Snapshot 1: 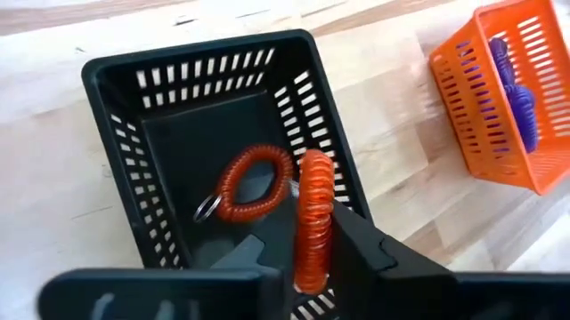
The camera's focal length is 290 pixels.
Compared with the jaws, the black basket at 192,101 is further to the left in the image.
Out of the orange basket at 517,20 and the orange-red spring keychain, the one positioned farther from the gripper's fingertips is the orange basket.
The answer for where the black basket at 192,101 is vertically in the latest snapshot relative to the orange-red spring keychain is up.
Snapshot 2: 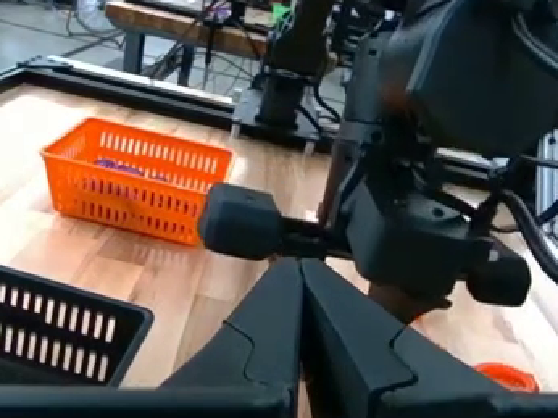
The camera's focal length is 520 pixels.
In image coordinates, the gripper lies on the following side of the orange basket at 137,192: right.
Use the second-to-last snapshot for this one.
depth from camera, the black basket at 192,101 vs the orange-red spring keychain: farther
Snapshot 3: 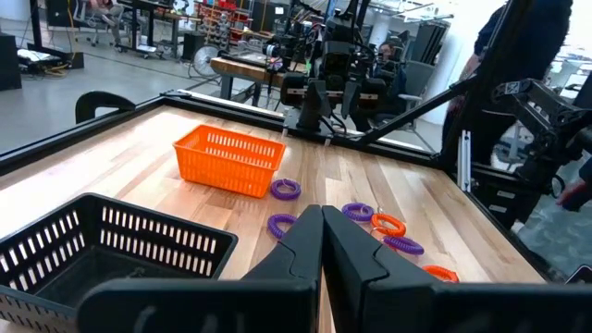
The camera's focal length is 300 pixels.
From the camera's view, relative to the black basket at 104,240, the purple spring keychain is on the right.
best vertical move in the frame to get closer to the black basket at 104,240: down
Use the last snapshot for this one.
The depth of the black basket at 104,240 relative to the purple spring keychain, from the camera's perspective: closer.
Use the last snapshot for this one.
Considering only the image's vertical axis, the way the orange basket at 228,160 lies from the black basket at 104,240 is up.
